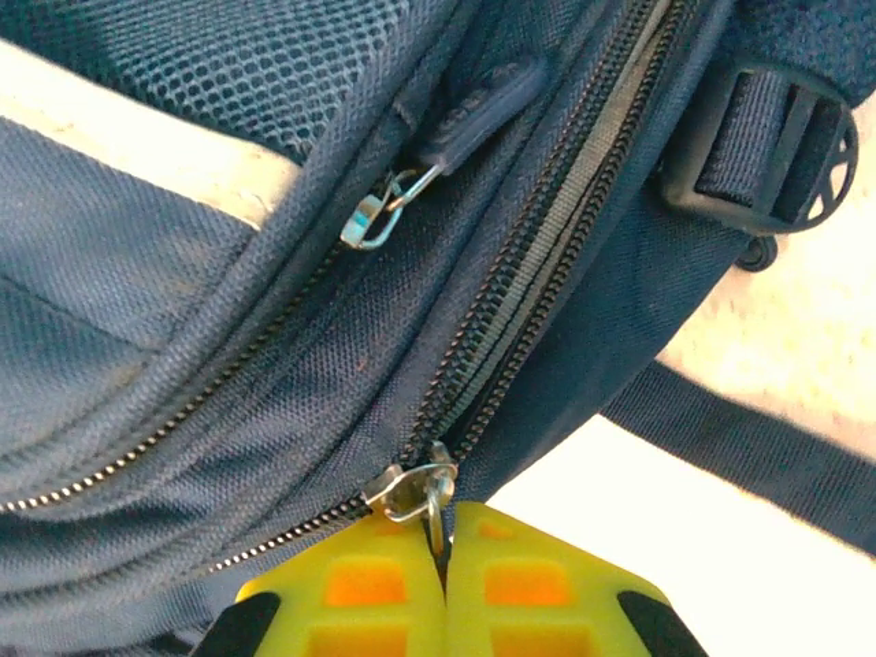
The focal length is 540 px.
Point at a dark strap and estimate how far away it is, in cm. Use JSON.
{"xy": [739, 459], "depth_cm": 15.9}
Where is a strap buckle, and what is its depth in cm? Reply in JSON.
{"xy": [767, 137], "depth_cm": 11.1}
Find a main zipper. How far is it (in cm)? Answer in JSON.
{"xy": [548, 260], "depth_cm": 8.9}
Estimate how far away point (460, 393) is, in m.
0.09
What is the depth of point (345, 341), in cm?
8.1
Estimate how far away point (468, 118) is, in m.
0.08
